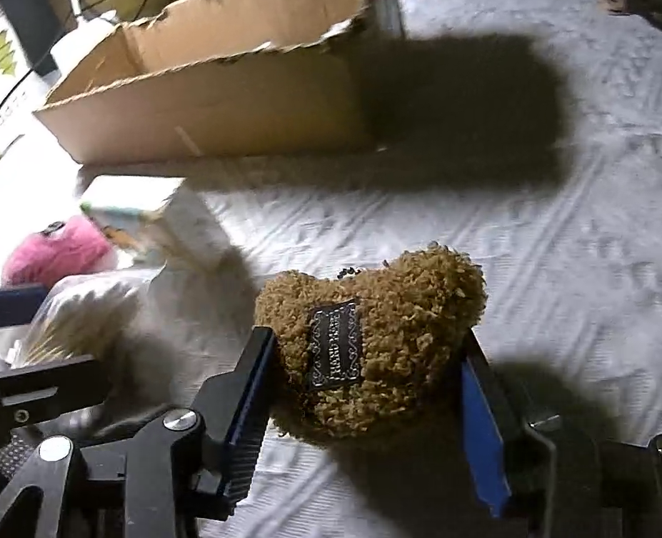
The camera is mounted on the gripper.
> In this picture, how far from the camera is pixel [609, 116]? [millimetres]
around 177 mm
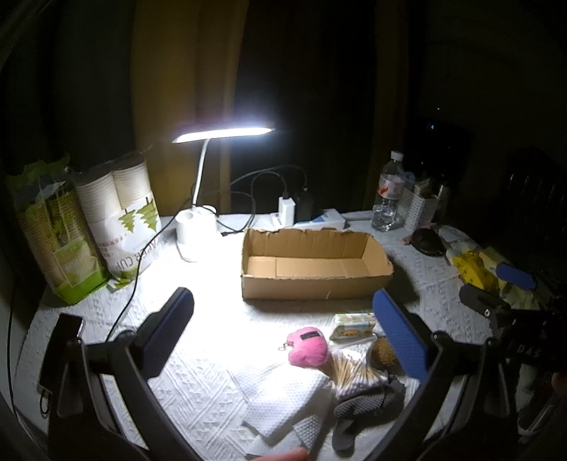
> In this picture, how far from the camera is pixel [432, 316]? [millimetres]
around 325 mm
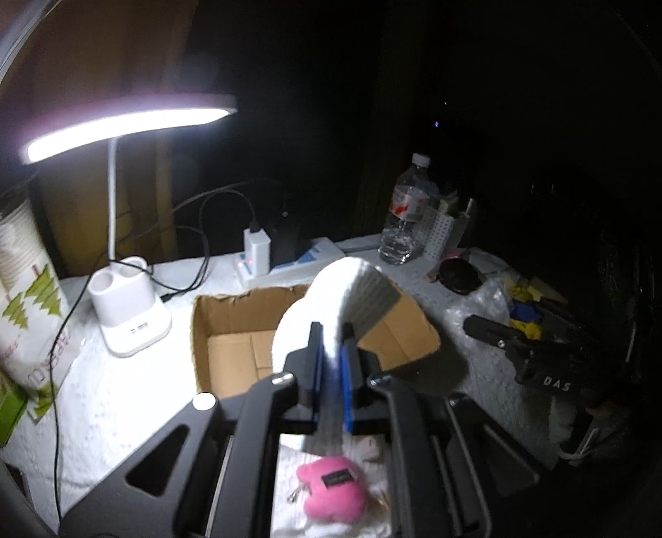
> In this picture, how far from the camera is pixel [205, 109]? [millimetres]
around 131 mm
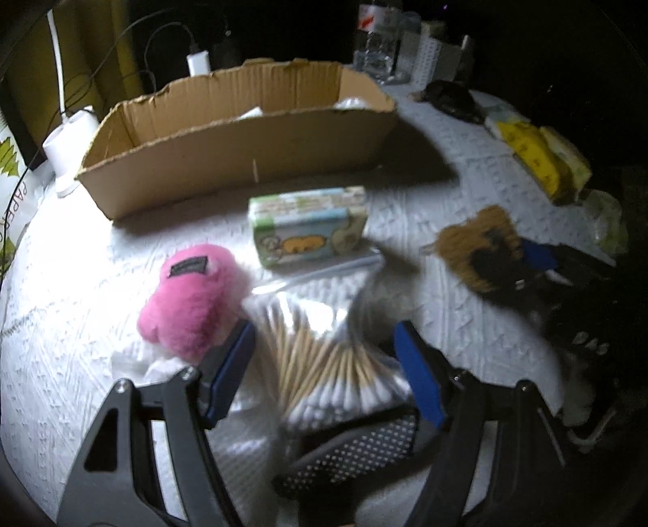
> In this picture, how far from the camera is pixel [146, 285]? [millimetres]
around 142 mm
